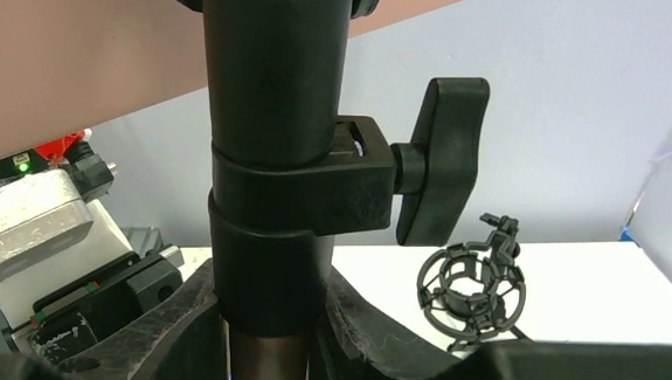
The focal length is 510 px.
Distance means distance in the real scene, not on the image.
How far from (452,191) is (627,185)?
829 millimetres

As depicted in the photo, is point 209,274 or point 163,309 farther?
point 209,274

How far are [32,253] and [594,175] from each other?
0.800 meters

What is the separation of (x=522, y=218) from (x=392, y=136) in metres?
0.267

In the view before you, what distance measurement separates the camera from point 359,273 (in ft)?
2.426

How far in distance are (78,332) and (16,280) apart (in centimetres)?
3.3

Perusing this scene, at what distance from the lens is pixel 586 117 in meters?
0.747

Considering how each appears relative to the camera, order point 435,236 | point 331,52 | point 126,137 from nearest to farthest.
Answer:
point 331,52, point 435,236, point 126,137

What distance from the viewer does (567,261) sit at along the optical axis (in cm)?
78.4

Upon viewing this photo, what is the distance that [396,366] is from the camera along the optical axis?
7.3 cm

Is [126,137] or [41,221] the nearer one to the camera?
[41,221]

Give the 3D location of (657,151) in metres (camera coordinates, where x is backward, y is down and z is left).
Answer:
(-0.783, -0.054, -0.458)

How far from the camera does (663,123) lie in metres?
0.761

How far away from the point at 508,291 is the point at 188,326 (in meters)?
0.449

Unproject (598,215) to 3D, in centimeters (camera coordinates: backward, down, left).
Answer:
(-84.6, 4.1, -41.0)

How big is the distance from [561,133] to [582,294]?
0.224 meters

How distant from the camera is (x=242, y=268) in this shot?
0.312ft

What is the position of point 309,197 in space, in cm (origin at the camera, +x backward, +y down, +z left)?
(-8.8, 0.1, 0.5)

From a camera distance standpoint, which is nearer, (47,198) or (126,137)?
(47,198)

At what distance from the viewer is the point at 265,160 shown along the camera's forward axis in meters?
0.085

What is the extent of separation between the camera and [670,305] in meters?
0.717

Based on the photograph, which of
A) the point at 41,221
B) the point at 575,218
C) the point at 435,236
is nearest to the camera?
the point at 435,236

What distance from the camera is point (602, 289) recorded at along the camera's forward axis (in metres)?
0.736
